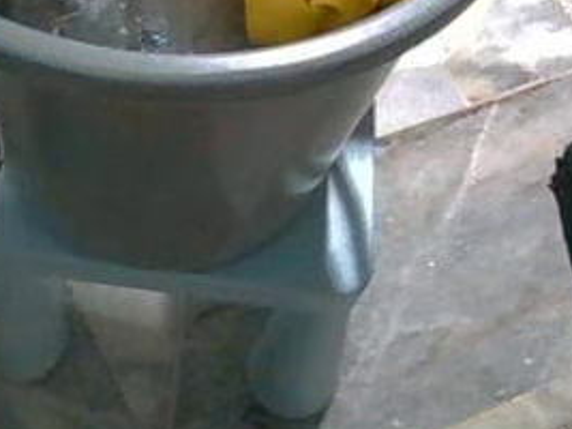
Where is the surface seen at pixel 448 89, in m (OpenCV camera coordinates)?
(0.196, -0.153, 1.060)

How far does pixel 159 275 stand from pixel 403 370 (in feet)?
1.228

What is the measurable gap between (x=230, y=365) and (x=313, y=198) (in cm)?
30.1

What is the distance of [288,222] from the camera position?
2.088 feet

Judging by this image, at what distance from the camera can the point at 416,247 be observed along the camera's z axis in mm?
969

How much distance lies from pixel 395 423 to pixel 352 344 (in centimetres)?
8.7

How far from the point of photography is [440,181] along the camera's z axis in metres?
1.008

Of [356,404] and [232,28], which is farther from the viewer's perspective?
[356,404]

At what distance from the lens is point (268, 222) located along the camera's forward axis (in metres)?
0.589

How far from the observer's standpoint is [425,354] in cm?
92.2

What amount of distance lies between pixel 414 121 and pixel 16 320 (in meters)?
0.519

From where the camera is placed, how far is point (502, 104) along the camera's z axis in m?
1.062

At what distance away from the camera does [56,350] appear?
85.2 cm

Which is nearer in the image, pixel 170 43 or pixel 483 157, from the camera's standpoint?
pixel 170 43

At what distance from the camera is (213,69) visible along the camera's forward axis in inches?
12.43

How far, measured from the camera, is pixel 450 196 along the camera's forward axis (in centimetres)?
100.0

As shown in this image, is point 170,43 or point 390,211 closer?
point 170,43

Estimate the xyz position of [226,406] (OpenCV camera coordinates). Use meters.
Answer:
(-0.061, 0.188, 0.874)

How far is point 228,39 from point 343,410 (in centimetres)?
55.5

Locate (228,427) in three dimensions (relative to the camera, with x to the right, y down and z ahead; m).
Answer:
(-0.059, 0.207, 0.867)

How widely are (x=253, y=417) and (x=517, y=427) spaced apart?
26.3 cm
